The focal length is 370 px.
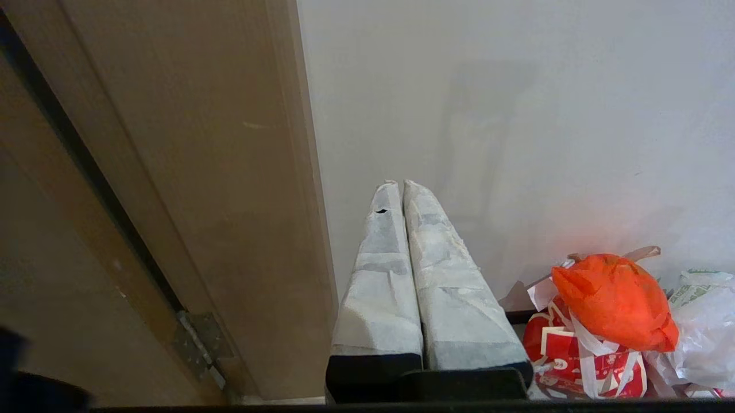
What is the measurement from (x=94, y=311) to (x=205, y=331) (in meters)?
0.193

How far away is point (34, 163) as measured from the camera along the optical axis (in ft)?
1.233

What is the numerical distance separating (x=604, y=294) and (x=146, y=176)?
2.524 feet

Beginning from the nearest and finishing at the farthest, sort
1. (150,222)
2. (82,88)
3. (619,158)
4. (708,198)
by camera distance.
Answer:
(82,88), (150,222), (619,158), (708,198)

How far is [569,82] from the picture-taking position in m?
0.569

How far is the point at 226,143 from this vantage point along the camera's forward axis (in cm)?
42.0

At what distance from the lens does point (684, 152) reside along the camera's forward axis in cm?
67.0

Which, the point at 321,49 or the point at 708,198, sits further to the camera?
the point at 708,198

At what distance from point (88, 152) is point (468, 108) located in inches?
20.50

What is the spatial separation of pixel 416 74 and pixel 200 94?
30.5cm

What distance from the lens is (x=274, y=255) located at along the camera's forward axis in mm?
541

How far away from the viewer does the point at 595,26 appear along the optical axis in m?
0.518

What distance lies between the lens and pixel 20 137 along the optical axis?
1.191ft

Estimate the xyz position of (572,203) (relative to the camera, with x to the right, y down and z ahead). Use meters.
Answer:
(0.403, -0.018, 0.735)

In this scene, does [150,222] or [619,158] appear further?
[619,158]

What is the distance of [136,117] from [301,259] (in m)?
0.274

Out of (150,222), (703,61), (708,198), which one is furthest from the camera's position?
(708,198)

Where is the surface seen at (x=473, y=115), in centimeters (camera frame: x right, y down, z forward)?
(16.8, -15.6, 59.6)

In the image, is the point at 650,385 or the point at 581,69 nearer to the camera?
the point at 581,69

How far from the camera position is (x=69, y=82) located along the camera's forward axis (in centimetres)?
38.3

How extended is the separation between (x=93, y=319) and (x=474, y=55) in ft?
2.181

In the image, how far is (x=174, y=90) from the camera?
37.8cm

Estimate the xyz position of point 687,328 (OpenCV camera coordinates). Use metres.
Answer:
(0.640, 0.231, 0.743)
